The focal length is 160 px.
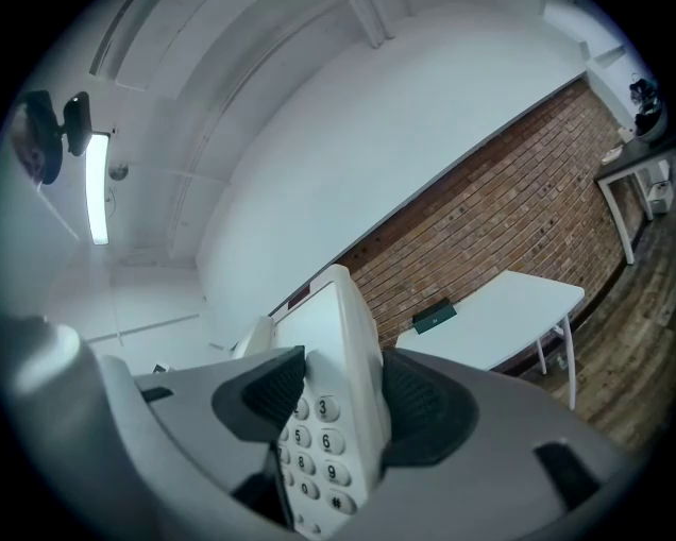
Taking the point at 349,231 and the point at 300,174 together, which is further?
the point at 300,174

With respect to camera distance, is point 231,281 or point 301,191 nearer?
point 301,191

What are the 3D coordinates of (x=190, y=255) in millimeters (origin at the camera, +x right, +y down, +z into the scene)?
(-2529, -258, 2212)

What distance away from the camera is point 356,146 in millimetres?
916

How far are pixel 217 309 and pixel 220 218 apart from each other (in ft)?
4.24

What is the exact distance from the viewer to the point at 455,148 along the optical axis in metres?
0.66

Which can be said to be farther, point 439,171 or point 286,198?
point 286,198

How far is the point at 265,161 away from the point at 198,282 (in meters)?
2.32

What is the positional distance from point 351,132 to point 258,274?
1.41 meters

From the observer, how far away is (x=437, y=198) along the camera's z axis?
2.827ft

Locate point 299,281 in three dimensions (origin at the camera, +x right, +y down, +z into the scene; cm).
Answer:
(-29.9, 8.2, 122.1)

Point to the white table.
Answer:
(508,317)

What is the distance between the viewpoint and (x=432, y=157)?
727mm

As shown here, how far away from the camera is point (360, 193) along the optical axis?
93.9cm

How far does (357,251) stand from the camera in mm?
1141

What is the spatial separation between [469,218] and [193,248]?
345.3 cm

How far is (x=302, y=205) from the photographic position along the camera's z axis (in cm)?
114.6

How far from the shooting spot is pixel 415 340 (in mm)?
830
